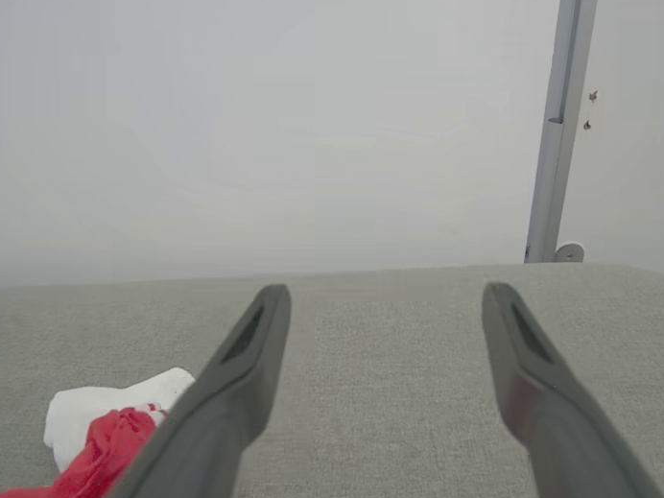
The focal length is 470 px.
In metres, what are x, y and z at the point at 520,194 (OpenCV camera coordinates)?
(0.251, -0.073, 0.606)

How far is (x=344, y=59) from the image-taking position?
53.8cm

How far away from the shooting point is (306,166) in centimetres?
59.6

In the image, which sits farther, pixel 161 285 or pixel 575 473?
pixel 161 285

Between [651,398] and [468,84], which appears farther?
[468,84]

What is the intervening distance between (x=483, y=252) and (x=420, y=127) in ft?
0.663

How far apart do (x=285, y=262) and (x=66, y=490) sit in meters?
0.497

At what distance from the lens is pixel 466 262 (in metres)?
0.655

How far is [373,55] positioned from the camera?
1.754 feet

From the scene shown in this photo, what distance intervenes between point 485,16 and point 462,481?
0.474 meters

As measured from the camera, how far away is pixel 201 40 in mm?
533

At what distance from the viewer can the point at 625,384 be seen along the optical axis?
31.5 cm

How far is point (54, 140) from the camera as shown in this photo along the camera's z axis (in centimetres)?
58.7

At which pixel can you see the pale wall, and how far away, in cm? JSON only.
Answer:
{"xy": [145, 63], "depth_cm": 54.5}

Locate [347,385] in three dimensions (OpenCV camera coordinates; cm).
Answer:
(1.2, 9.5, 33.0)

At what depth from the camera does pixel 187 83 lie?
0.555m

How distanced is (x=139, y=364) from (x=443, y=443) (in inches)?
9.14

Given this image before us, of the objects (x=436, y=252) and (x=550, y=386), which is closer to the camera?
(x=550, y=386)
